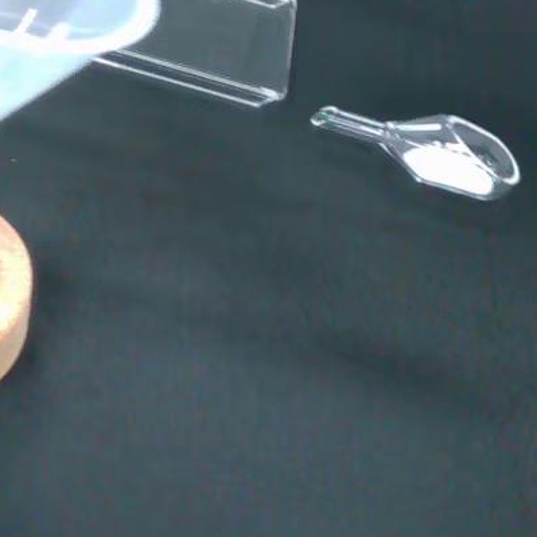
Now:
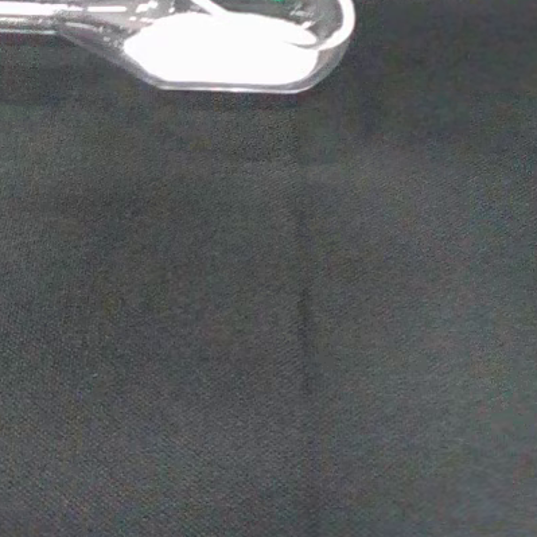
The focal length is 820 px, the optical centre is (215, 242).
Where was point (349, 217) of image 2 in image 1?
[513, 260]
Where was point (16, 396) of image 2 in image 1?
[384, 297]
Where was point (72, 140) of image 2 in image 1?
[386, 195]
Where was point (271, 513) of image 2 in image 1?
[494, 364]
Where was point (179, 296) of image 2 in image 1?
[445, 274]
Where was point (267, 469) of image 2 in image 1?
[491, 348]
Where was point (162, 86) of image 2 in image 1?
[418, 179]
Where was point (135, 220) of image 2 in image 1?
[420, 238]
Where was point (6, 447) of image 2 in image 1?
[383, 315]
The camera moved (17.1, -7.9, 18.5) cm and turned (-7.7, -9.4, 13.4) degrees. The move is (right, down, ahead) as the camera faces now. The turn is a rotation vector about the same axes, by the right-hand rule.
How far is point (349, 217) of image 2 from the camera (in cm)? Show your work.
Same point in image 1: (513, 260)
Lens distortion: small
Corrected for the turn = (513, 260) rotated by (7.7, 9.4, -13.4) degrees = (662, 54)
Disparity in x = 662 - 349 = 313 px
Pixels from centre = 662 - 215 = 447 px
Depth = (focal length * move right - pixels from centre * move ahead) / disparity = (820 * 17.1 - 447 * 18.5) / 313 = (14022 - 8269.5) / 313 = 5752.5 / 313 = 18.4 cm
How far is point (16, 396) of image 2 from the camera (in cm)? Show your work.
Same point in image 1: (384, 297)
Lens distortion: small
Corrected for the turn = (384, 297) rotated by (7.7, 9.4, -13.4) degrees = (526, 128)
Disparity in x = 526 - 16 = 510 px
Pixels from centre = 526 - 215 = 311 px
Depth = (focal length * move right - pixels from centre * move ahead) / disparity = (820 * 17.1 - 311 * 18.5) / 510 = (14022 - 5753.5) / 510 = 8268.5 / 510 = 16.2 cm
